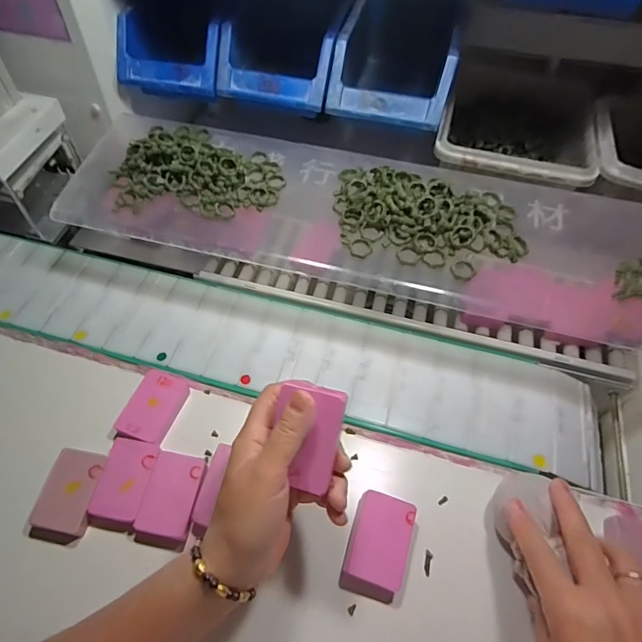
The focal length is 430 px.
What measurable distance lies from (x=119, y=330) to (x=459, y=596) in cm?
40.6

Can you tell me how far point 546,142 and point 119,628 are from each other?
2.122 ft

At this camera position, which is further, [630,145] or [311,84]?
[630,145]

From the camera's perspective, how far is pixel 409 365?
44.9 centimetres

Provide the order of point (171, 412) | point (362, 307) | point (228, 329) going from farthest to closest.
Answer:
1. point (362, 307)
2. point (228, 329)
3. point (171, 412)

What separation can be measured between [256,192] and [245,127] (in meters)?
0.326

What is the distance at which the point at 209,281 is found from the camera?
504mm

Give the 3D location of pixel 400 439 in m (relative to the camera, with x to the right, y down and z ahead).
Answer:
(0.075, 0.116, 0.413)

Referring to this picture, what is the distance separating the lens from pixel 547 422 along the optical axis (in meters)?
0.427

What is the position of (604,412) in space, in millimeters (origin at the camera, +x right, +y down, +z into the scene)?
(301, 100, 481)

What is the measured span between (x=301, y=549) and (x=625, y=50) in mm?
636

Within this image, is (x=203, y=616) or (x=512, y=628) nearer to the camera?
(x=203, y=616)

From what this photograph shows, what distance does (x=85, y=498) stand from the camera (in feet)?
1.108

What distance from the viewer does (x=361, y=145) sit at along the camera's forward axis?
695 mm

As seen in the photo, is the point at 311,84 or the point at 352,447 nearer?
the point at 352,447

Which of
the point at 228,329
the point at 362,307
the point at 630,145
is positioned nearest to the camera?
the point at 228,329

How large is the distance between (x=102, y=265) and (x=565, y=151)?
0.567m

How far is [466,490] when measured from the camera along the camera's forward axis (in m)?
0.388

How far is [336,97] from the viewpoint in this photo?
1.559ft

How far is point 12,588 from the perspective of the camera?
1.666 feet

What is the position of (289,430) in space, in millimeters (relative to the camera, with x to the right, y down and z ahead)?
(-21, 69, 262)

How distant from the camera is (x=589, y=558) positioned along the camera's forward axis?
0.937 feet

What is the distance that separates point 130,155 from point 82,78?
29.2cm
